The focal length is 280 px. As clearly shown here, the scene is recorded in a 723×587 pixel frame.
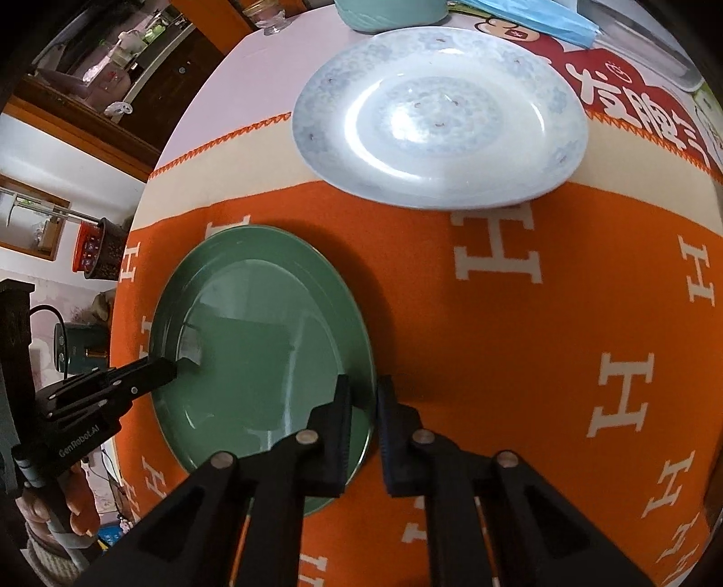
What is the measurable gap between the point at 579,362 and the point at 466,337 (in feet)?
0.208

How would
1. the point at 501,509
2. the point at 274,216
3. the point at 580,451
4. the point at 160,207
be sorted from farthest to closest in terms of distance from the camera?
the point at 160,207 → the point at 274,216 → the point at 580,451 → the point at 501,509

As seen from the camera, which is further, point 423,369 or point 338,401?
point 423,369

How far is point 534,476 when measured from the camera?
0.054m

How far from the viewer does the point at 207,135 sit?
0.696ft

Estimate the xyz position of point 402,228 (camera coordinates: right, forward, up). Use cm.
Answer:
(2.1, 13.9, 4.3)

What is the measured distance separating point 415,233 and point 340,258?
0.138ft

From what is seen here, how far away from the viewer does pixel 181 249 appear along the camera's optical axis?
0.191 meters

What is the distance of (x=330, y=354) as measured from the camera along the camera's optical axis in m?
0.132

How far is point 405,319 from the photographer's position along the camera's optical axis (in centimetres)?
13.3

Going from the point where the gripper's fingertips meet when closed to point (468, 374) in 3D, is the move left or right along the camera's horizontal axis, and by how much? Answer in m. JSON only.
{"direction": "right", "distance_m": 0.049}

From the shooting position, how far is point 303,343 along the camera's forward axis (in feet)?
0.454

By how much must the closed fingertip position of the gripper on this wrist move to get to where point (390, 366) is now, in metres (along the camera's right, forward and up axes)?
(0.012, 0.003, 0.009)

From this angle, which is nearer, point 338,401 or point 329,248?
point 338,401

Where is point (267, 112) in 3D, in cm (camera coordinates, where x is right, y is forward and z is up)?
(-8.5, 18.8, 17.7)

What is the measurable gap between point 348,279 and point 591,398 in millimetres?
145

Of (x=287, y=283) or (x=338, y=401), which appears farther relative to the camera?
(x=287, y=283)

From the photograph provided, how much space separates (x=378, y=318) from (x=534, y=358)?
8.0 centimetres

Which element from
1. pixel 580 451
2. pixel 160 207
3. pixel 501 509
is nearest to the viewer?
pixel 501 509

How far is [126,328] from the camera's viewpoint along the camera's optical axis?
21.2 cm

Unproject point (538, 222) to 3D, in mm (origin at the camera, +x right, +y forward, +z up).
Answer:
(92, 118, 46)

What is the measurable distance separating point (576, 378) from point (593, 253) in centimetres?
6.7

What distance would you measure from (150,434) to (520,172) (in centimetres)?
34.7

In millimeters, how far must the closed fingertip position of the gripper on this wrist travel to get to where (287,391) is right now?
43

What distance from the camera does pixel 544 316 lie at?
4.45 inches

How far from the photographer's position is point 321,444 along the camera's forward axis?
7.6cm

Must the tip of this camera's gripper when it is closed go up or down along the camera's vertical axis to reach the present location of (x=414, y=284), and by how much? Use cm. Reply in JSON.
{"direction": "up", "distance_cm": 5.0}
